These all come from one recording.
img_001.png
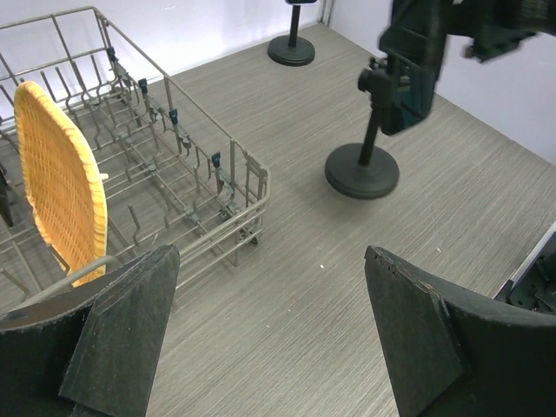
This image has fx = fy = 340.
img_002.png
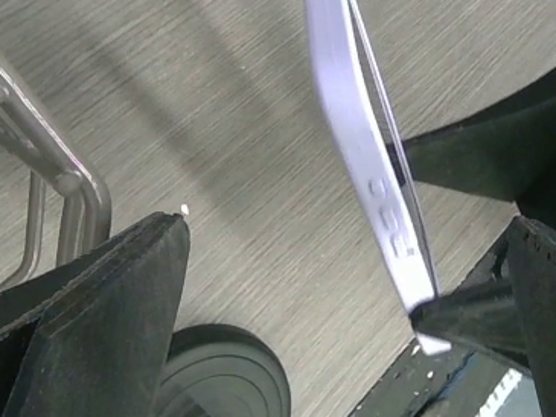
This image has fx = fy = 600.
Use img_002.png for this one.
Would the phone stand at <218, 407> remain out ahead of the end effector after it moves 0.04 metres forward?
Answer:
no
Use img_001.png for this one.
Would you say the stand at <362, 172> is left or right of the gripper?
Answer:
right
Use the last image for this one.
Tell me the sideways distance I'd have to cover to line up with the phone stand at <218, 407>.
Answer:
left 0.072 metres
